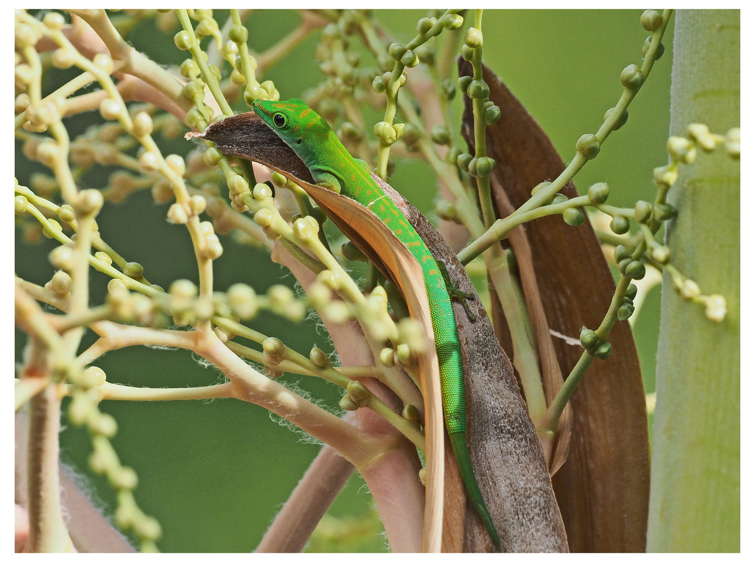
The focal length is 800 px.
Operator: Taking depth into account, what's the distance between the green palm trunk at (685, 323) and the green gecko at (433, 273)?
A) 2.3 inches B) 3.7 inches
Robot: A
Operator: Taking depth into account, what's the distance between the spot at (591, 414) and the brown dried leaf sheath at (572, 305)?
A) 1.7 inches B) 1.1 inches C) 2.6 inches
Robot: B
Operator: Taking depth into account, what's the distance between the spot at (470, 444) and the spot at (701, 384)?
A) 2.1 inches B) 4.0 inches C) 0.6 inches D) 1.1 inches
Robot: A
